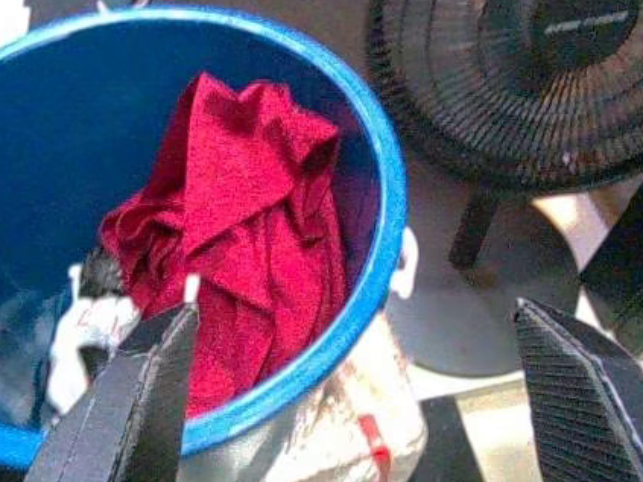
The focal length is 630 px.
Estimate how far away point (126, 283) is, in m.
0.43
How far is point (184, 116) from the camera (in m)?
0.44
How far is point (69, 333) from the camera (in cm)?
55.3
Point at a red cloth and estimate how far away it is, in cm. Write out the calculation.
Pixel: (236, 209)
Endpoints: (126, 281), (330, 181)
Size in the image = sqrt((330 - 126)^2 + (281 - 181)^2) = 227 px
True size: about 15.8 cm
Distance from the camera = focal length * true size / size in the image = 630 * 15.8 / 227 = 43.9 cm
